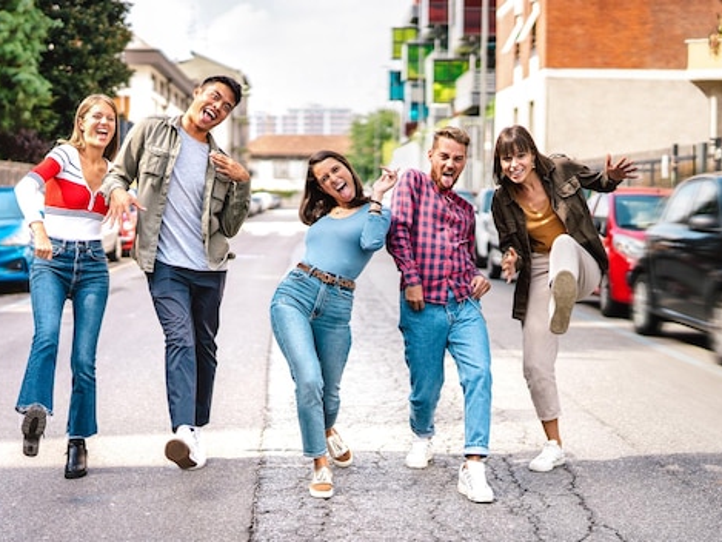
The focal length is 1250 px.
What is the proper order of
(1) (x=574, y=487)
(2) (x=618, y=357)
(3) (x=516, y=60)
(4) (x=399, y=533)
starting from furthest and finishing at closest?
(3) (x=516, y=60), (2) (x=618, y=357), (1) (x=574, y=487), (4) (x=399, y=533)

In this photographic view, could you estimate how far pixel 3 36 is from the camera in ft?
118

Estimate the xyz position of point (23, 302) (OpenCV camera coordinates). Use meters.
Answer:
(-4.40, 0.41, 16.28)

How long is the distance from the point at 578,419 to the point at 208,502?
295 cm

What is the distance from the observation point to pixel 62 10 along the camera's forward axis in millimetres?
46788

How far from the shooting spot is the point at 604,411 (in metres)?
7.84

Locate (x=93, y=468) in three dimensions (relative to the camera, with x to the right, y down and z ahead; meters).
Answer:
(-1.30, 0.96, 6.07)

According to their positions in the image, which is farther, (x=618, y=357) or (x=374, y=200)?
(x=618, y=357)

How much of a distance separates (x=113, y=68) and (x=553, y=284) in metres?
44.3

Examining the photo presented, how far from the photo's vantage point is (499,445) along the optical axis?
671 cm

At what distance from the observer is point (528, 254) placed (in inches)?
237

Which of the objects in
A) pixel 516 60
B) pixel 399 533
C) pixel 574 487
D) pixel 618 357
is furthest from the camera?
pixel 516 60

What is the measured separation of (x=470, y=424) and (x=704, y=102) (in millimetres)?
36555

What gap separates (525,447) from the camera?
6.67 metres

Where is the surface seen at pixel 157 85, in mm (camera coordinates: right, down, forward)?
(-12354, -11277, 75820)

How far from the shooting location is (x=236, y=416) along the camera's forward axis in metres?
7.60

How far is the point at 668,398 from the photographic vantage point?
27.7 ft

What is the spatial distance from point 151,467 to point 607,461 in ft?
7.49

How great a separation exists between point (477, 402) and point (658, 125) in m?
36.2

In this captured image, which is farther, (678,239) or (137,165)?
(678,239)

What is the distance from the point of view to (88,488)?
18.5ft

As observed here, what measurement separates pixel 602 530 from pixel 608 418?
2.73 meters

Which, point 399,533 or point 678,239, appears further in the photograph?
point 678,239
